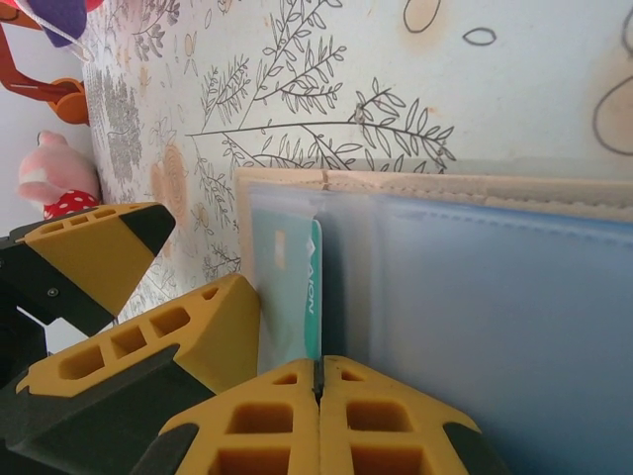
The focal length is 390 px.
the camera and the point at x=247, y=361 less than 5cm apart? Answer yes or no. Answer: No
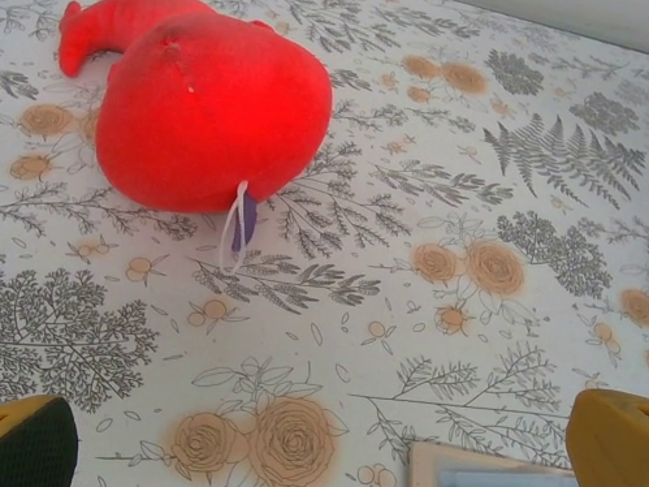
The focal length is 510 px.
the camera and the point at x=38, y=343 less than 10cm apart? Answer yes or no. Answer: No
